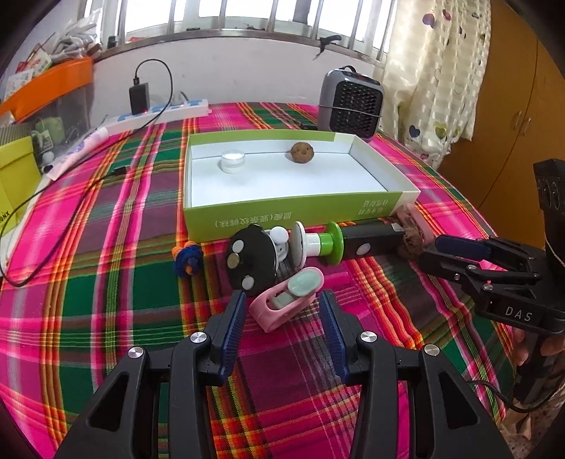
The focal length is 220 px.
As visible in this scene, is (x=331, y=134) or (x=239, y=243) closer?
(x=239, y=243)

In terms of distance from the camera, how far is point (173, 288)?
0.442 ft

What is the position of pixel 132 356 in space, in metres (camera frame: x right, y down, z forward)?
(-0.056, 0.044, 0.058)

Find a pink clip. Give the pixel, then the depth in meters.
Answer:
(285, 299), 0.123 meters

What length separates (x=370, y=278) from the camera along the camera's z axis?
164 millimetres

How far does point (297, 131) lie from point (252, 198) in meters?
0.132

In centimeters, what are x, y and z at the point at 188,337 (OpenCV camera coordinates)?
(-3.7, 3.9, 7.5)

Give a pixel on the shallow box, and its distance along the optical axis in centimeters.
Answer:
[293, 212], 17.0 centimeters

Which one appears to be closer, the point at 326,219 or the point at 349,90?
the point at 326,219

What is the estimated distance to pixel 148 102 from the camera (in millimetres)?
333

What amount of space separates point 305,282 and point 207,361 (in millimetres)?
76

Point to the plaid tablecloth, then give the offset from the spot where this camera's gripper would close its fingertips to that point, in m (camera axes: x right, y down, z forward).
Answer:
(106,282), offset (-0.136, -0.002, -0.005)

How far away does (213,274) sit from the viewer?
5.83 inches

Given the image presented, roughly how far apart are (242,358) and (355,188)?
21.9 centimetres

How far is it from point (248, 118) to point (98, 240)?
1.165 ft

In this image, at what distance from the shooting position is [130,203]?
0.183 meters

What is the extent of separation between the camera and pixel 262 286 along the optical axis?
132 mm

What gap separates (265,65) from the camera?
18.62 inches

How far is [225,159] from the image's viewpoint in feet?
0.722

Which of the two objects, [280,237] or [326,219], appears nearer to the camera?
[280,237]
